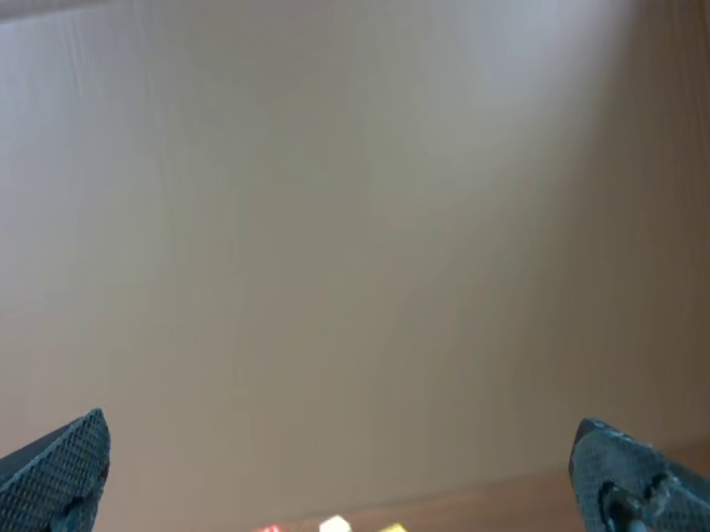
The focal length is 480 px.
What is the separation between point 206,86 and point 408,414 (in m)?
0.513

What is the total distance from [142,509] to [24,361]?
26.7 cm

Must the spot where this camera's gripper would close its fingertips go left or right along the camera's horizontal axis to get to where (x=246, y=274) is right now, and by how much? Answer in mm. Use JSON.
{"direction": "left", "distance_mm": 142}

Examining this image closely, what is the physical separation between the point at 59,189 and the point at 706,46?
0.864m

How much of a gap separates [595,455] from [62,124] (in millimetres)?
713

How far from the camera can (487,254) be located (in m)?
0.640

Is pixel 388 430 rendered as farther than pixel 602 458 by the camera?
Yes

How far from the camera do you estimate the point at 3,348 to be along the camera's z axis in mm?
643

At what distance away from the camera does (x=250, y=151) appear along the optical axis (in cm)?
62.1

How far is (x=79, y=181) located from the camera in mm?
621

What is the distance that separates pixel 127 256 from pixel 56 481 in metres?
0.613

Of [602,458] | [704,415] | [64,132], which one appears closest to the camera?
[602,458]

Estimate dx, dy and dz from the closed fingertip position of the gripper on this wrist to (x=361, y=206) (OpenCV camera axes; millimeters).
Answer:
(11, -113, 536)

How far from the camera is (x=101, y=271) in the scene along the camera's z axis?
633mm

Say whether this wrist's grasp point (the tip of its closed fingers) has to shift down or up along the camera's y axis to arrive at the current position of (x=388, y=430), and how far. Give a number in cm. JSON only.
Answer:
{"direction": "down", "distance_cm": 19.2}

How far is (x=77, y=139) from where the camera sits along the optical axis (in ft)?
2.020

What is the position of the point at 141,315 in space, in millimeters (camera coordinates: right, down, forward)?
(-290, 67, 640)

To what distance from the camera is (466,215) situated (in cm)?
63.5

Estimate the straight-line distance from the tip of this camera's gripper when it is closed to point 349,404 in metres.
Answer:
0.583

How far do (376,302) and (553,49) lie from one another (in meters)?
0.399

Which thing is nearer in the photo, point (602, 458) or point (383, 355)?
point (602, 458)

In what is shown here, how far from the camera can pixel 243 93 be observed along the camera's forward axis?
0.614 meters

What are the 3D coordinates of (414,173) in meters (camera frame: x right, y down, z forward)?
(0.078, -0.120, 0.628)

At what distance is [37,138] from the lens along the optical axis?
2.017 ft

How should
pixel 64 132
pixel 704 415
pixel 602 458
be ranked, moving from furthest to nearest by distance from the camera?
pixel 704 415 → pixel 64 132 → pixel 602 458

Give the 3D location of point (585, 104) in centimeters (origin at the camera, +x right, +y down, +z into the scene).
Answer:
(29.8, -21.0, 62.7)
